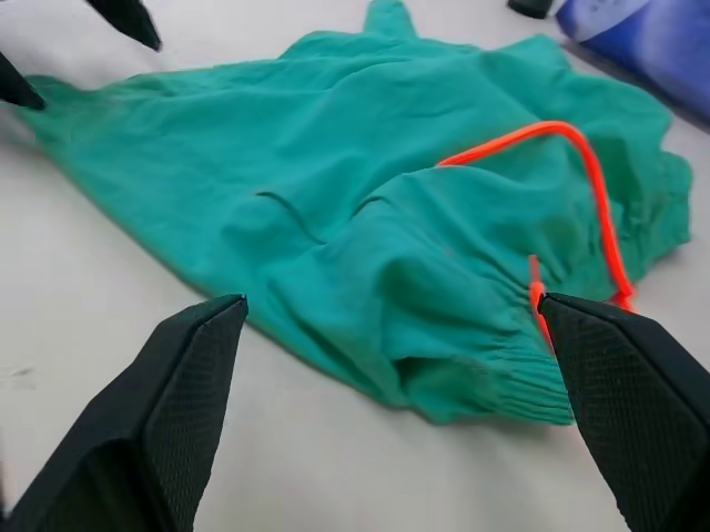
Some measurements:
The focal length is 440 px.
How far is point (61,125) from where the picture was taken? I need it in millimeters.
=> That's 199 millimeters.
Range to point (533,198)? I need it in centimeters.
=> It's roughly 17.8 centimeters from the lens.
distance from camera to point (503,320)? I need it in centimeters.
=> Approximately 15.0 centimeters.
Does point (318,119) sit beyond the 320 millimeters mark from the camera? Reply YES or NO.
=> NO
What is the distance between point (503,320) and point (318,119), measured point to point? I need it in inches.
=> The distance is about 5.1 inches.
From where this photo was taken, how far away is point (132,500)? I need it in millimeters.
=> Close to 59 millimeters.
